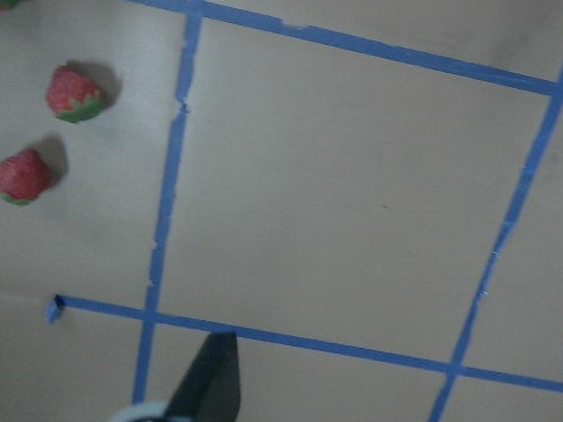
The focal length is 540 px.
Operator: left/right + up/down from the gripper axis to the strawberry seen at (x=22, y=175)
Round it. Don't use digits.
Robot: Left: twenty-three centimetres; up: two centimetres
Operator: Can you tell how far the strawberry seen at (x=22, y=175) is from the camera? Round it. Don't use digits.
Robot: Thirty-four centimetres
